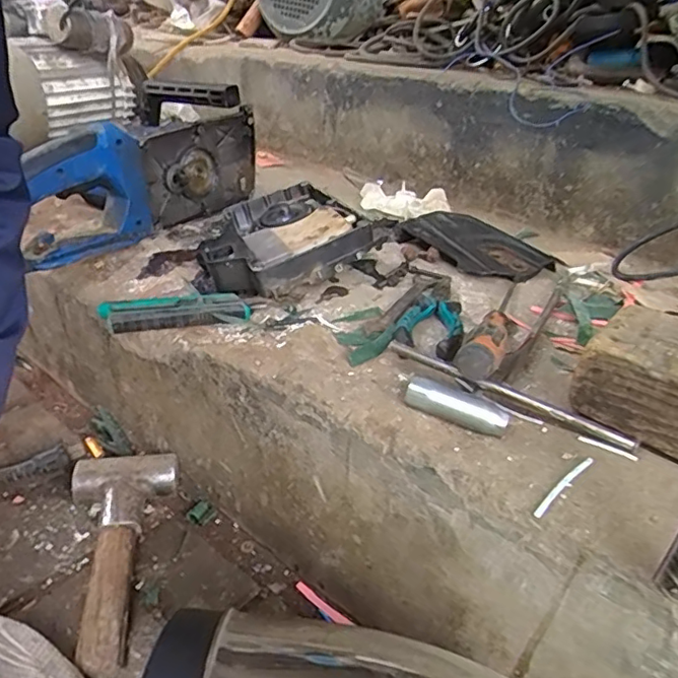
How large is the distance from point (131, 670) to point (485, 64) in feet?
3.15

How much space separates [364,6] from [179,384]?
1.02m

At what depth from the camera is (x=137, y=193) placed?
67.1 cm

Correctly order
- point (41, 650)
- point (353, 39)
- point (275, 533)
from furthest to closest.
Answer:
point (353, 39), point (275, 533), point (41, 650)

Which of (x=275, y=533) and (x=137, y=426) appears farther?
(x=137, y=426)

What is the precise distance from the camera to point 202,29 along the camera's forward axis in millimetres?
1394

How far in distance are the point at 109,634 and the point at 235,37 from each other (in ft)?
4.22

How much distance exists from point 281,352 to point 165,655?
0.24 metres

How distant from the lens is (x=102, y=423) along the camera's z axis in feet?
2.10

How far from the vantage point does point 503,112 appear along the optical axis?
82.0cm

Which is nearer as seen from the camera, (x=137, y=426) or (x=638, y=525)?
(x=638, y=525)

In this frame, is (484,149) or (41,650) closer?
(41,650)

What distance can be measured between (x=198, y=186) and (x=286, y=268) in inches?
10.69

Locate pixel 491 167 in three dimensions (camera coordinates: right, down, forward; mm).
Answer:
(225, -252, 854)

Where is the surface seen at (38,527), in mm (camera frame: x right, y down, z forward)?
(-269, 169, 520)

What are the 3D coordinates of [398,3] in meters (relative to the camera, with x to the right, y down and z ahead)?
(0.119, -0.675, 1.169)

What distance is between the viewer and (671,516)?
33.2cm

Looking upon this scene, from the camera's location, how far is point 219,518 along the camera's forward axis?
54.7 cm

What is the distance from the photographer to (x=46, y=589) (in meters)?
0.47

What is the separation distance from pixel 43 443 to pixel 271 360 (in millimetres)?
318

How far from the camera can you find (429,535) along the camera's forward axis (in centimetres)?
38.7

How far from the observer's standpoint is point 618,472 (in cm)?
36.2

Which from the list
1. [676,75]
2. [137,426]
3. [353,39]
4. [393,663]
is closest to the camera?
[393,663]
